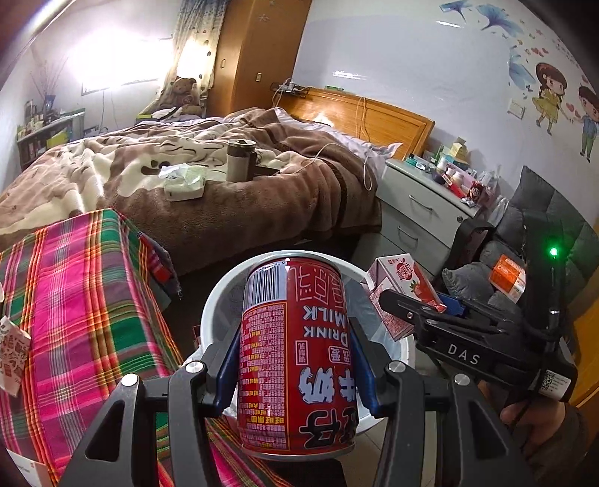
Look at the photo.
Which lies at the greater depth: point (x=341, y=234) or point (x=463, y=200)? point (x=341, y=234)
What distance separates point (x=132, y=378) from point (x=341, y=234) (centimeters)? 87.7 cm
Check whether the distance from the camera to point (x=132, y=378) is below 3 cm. no
